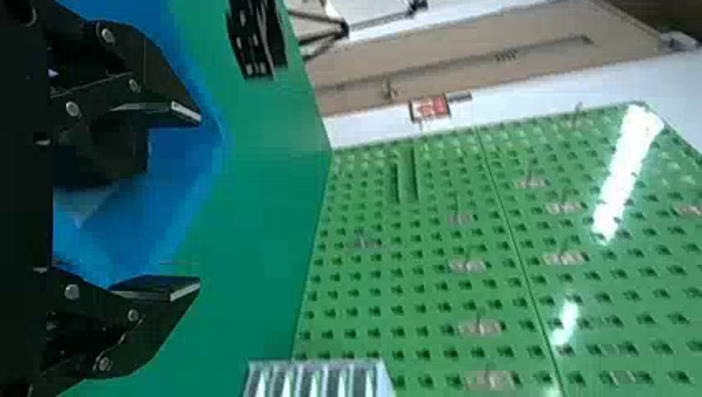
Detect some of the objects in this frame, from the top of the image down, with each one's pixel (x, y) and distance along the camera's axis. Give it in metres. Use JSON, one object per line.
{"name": "red and white sign", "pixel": [423, 110], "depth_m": 1.572}
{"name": "metal pegboard hook", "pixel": [578, 110], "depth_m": 1.119}
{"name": "green pegboard", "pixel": [558, 255], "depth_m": 0.771}

